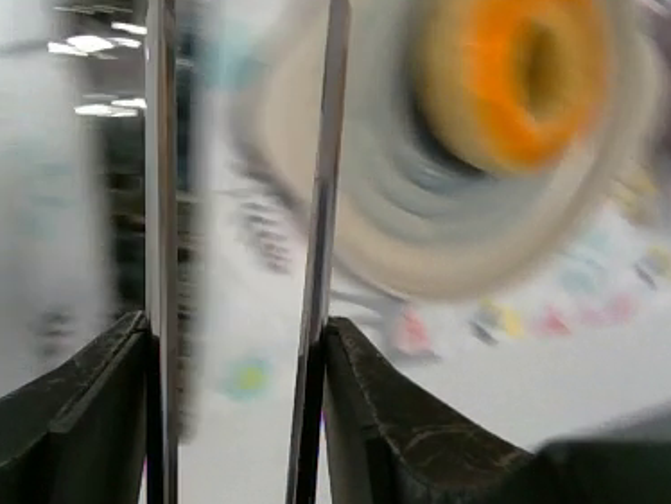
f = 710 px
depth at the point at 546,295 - 0.40 metres
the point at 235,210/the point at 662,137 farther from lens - the point at 662,137
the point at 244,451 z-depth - 0.34 metres
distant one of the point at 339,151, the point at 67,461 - the point at 339,151
